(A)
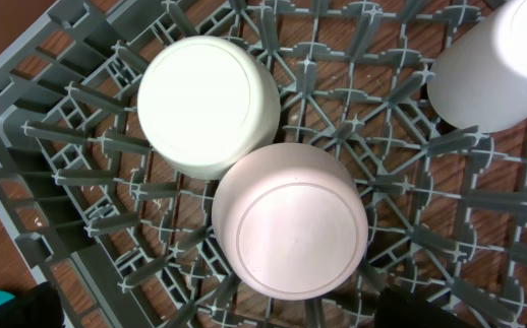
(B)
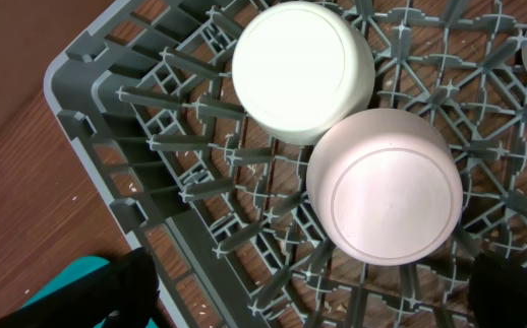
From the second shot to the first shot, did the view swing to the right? yes
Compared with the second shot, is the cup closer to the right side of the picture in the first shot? no
